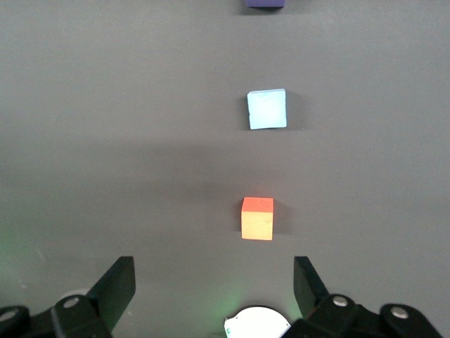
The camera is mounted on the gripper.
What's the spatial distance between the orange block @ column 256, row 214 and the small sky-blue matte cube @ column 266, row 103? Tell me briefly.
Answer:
Roughly 0.208 m in a straight line.
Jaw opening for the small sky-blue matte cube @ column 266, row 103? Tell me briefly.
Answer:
Somewhere near 0.060 m.
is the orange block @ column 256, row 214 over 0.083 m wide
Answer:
nope
